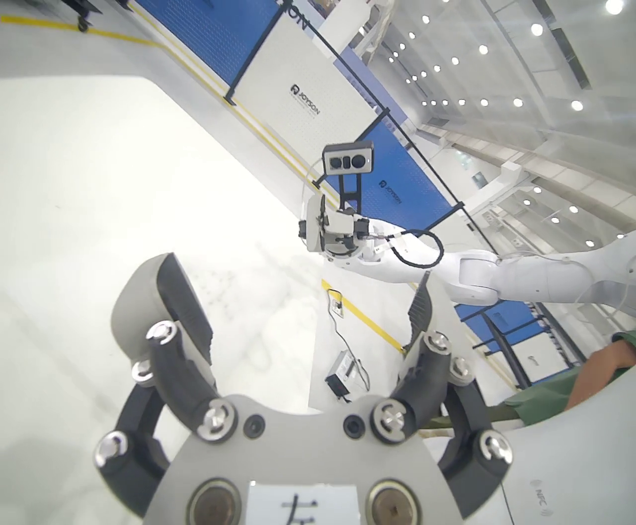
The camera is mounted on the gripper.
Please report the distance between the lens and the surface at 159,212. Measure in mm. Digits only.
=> 331
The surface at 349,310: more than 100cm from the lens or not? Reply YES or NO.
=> YES
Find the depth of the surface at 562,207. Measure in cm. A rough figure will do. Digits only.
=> 498
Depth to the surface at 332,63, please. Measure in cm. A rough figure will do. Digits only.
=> 230
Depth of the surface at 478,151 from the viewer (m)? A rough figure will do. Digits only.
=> 6.01
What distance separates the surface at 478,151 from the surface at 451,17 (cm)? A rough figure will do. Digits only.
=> 308
